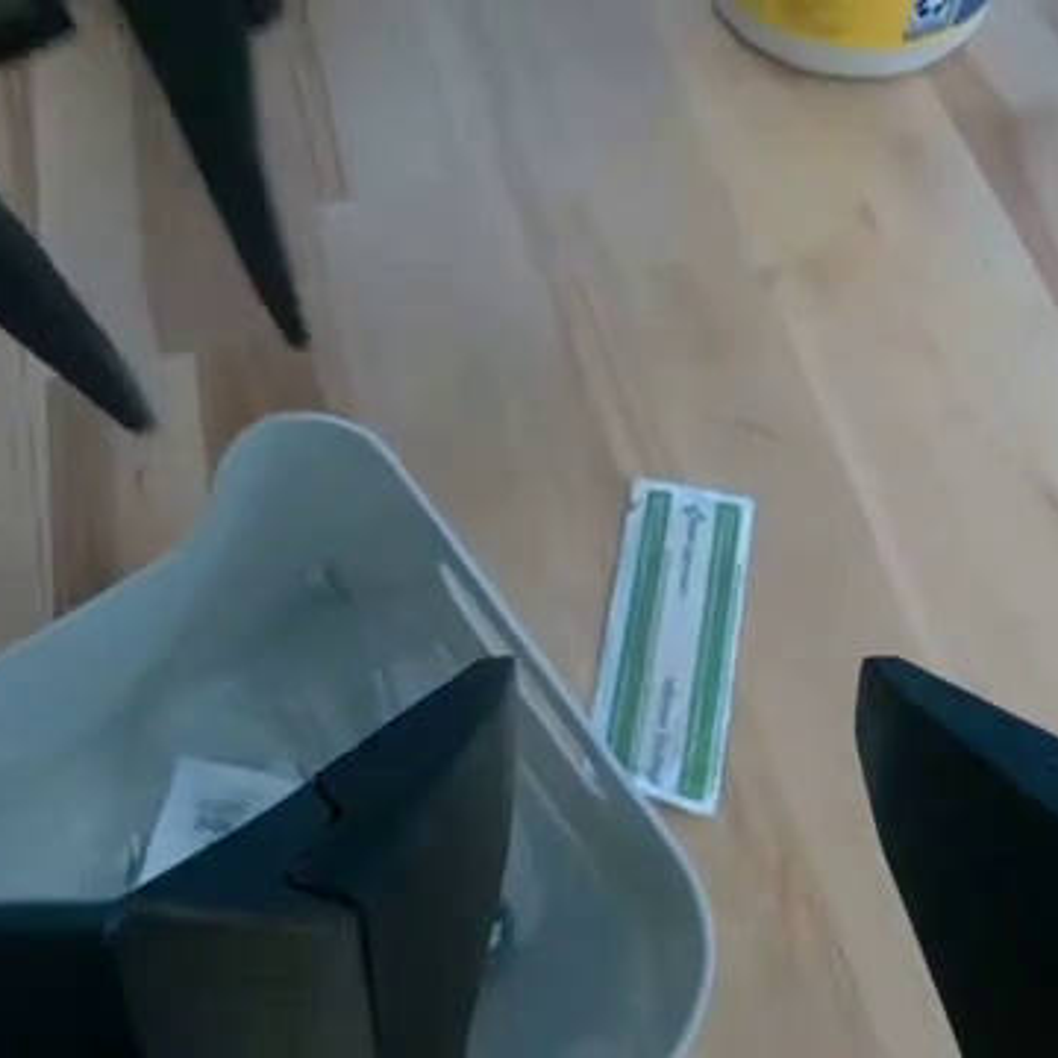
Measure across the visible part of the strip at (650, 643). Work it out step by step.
True span ~ 3.5 cm
Endpoints: (604, 638), (735, 654)
Apparent span = sqrt((735 - 604)**2 + (654 - 638)**2) = 132 px
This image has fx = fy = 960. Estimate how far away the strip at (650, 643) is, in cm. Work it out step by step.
Depth = focal length * true span / apparent span = 960 * 3.5 / 132 = 25.5 cm
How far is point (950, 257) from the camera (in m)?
0.313
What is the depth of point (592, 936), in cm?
22.0
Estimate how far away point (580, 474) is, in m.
0.277
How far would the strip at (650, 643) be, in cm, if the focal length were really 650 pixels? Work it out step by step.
Depth = focal length * true span / apparent span = 650 * 3.5 / 132 = 17.2 cm
